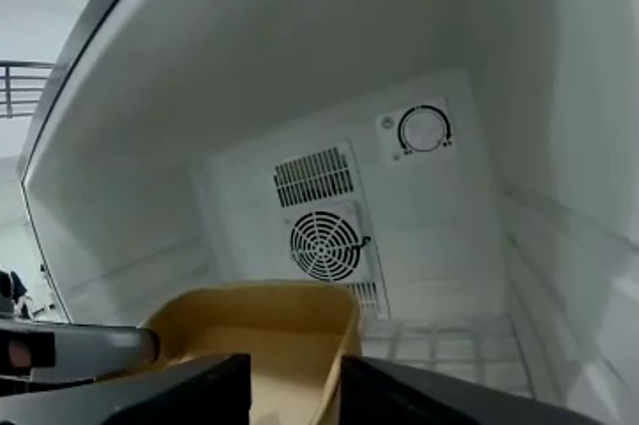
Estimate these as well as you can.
Question: What's the minimum gripper opening that fits around the fan grille at x=323, y=244?
Answer: 8.1 centimeters.

Question: If I drew a straight line from the fan grille at x=323, y=244 to the tan container at x=316, y=328, how long would it be?
Answer: 13.8 centimeters.

Question: distance camera the fan grille at x=323, y=244
Answer: 27.6 centimeters.

